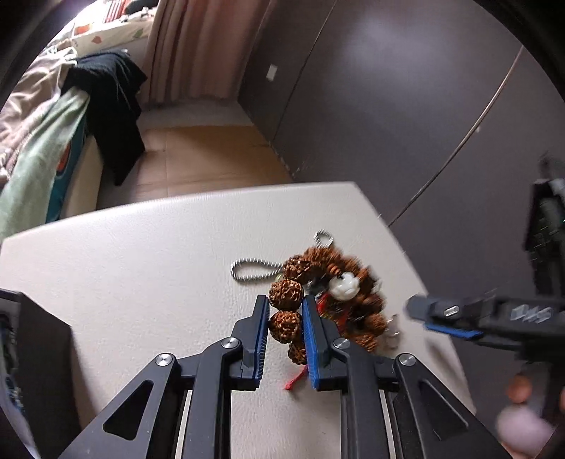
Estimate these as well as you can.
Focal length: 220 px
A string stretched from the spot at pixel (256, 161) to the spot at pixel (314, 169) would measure 11.8 in.
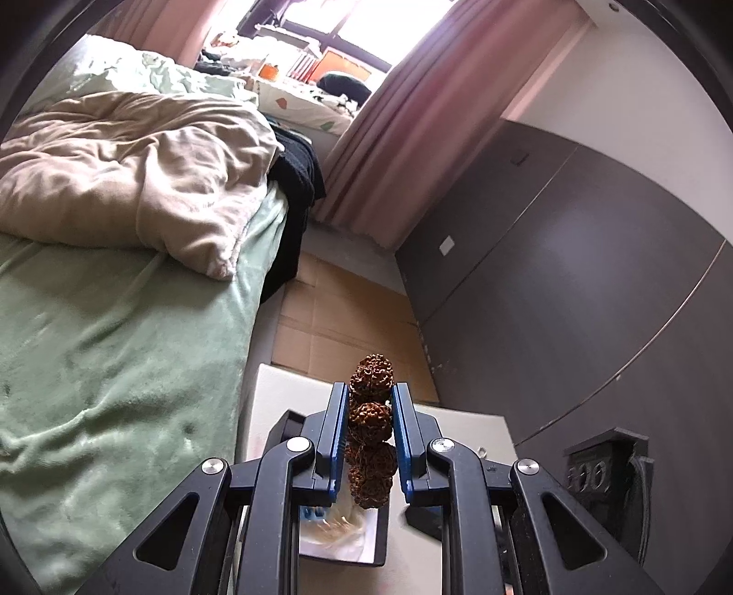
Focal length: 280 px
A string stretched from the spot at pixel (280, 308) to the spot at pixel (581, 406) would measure 41.2 in.
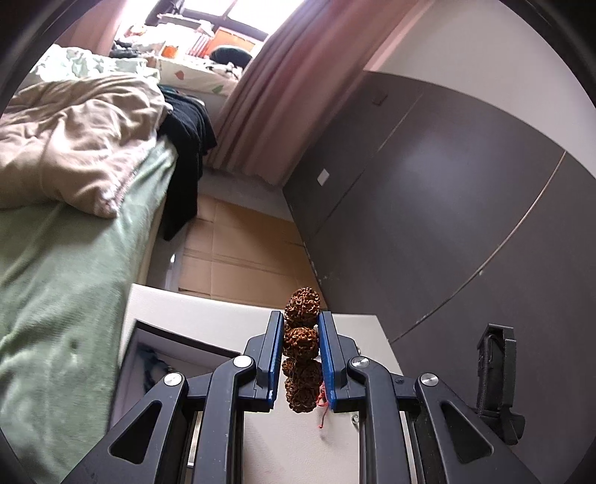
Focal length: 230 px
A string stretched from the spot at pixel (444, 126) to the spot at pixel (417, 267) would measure 24.3 in.
